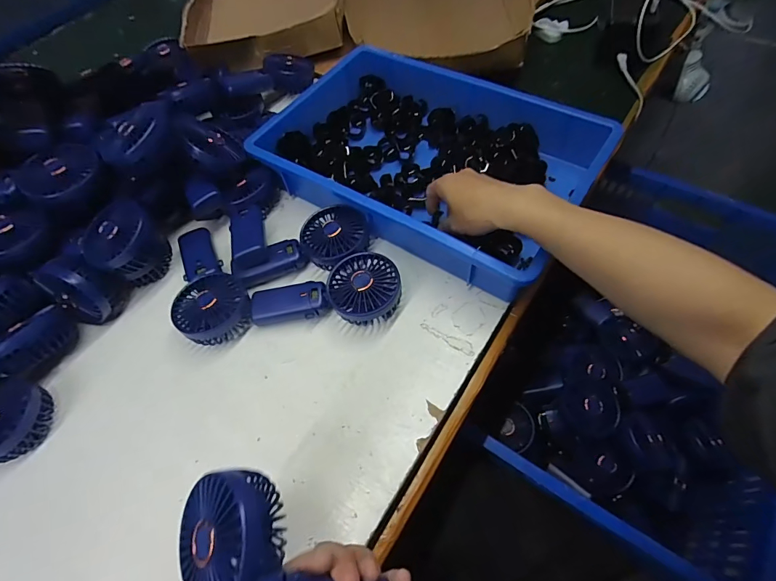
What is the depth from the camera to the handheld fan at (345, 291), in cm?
49.9
